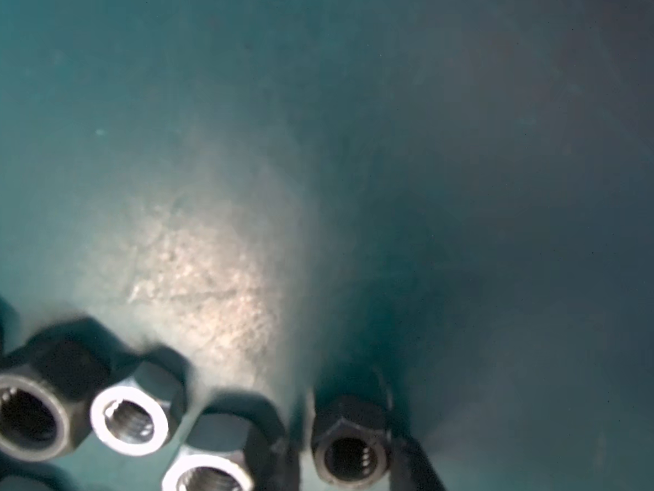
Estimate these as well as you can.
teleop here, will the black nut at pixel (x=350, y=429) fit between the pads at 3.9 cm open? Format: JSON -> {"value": true}
